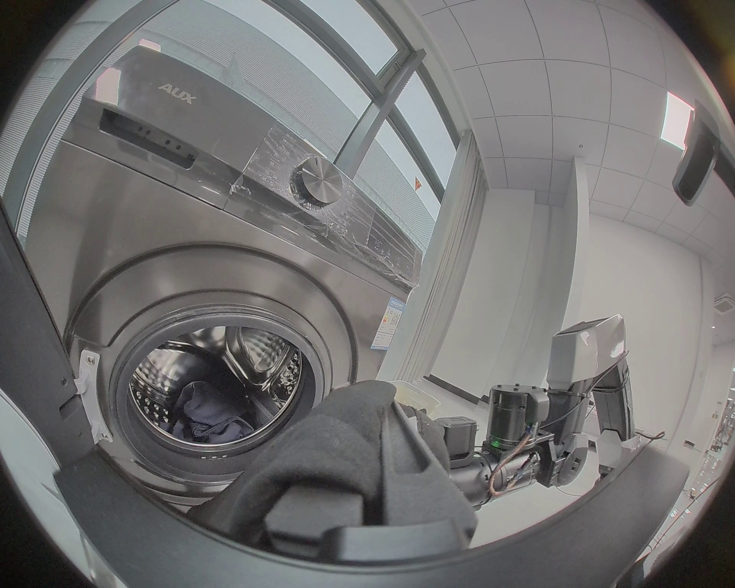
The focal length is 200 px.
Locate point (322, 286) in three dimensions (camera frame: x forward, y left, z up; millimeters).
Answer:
(273, 62, 9)

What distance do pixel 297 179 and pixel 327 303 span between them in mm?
171

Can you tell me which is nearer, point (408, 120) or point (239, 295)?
point (239, 295)

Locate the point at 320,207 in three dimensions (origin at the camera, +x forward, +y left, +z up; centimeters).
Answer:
(22.8, 5.6, 10.5)

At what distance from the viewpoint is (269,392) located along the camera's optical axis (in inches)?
21.46

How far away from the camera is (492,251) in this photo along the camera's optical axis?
7.481ft

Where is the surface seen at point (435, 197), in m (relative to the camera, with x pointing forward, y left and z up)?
(1.924, -0.723, 1.012)

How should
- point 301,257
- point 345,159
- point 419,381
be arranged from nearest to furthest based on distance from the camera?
point 301,257, point 345,159, point 419,381

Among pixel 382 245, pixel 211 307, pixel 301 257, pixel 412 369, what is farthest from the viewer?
pixel 412 369

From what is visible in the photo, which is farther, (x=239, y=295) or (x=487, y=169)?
(x=487, y=169)

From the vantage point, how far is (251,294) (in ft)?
0.704

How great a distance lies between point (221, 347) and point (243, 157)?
18.42 inches

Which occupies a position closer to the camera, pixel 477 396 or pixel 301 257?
pixel 301 257

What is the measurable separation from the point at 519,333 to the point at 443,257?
1398mm

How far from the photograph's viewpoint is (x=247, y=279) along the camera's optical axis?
0.673ft

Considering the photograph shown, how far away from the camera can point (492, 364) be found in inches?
79.03

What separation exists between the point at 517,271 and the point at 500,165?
1378 mm

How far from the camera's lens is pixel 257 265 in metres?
0.208

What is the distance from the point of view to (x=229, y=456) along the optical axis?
258 millimetres

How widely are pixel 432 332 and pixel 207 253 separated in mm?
2059

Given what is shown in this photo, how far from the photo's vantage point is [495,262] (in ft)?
7.317

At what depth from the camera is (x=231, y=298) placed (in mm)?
198

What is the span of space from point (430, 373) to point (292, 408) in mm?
2366
